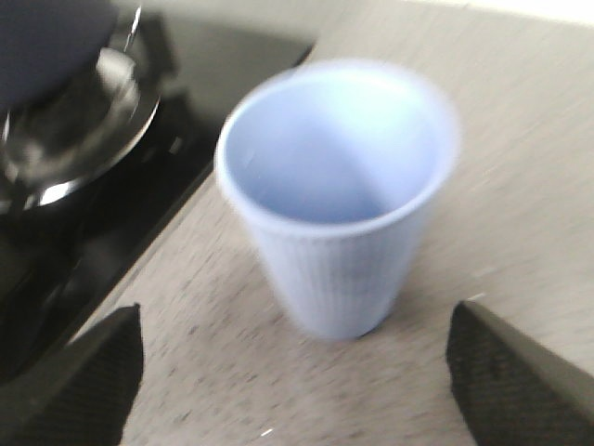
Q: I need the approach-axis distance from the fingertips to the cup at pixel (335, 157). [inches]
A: Looks like 4.1 inches.
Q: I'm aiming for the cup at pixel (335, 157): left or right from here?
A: Pretty sure it's right.
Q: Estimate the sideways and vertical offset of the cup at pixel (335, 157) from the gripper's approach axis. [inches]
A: It's 0.7 inches right and 0.9 inches up.
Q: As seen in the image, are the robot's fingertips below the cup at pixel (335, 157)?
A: Yes.
